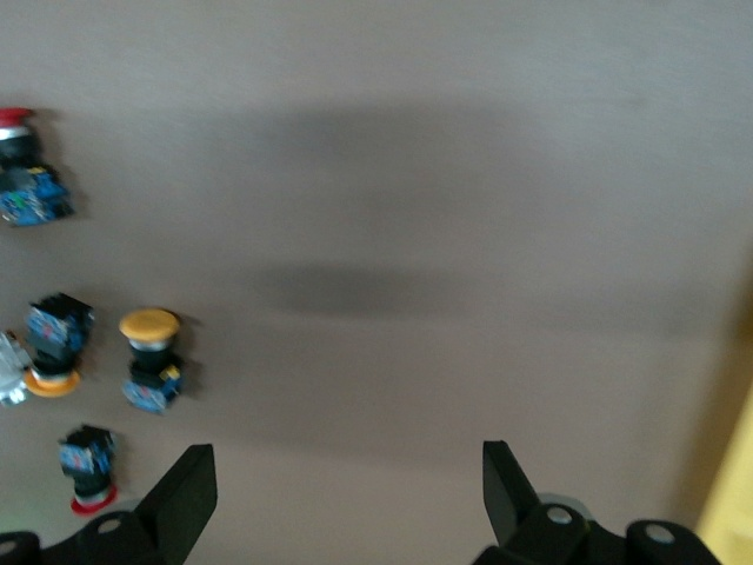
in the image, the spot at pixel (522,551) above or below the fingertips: Below
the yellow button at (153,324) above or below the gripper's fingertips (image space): Above
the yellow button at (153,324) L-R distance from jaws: Left by 15.6 cm
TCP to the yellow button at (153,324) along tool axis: 17.8 cm
